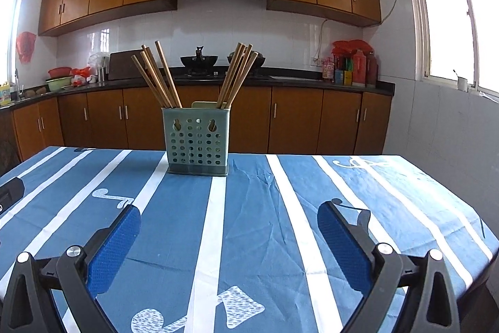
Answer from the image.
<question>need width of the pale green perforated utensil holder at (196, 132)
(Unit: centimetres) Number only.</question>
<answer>12.8</answer>
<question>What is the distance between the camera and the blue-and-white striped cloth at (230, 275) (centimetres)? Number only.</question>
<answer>21.2</answer>
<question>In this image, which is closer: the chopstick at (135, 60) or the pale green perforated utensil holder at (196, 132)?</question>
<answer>chopstick</answer>
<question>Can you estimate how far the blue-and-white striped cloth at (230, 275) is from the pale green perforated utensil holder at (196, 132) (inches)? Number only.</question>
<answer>10.7</answer>
